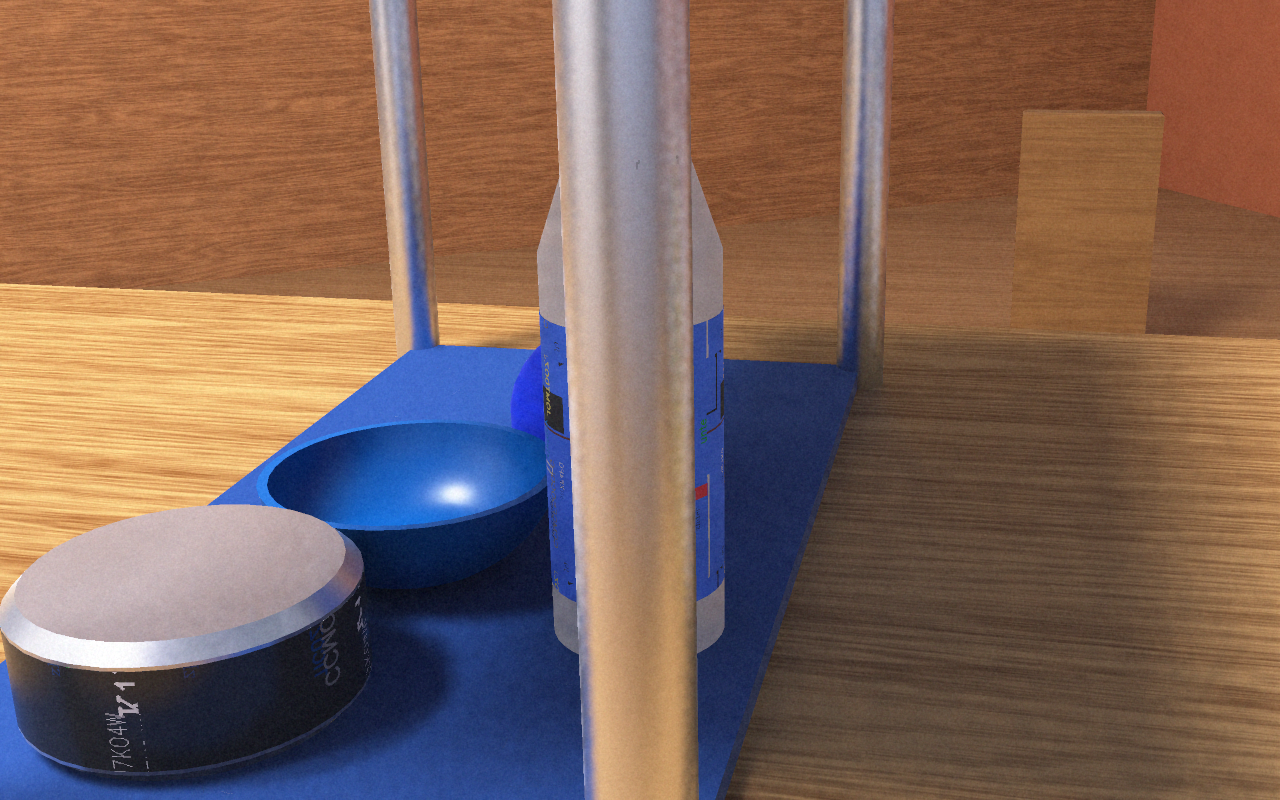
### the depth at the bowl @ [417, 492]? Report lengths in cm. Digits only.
46.8

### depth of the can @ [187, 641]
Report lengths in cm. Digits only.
32.4

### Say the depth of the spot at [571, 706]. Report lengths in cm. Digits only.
36.1

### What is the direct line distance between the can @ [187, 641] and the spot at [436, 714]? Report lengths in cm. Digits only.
6.5

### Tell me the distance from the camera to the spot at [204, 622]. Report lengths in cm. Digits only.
33.1

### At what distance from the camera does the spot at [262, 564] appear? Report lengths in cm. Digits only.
35.9

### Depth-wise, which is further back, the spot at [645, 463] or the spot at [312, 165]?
spot at [312, 165]

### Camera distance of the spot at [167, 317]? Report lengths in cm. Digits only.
73.7

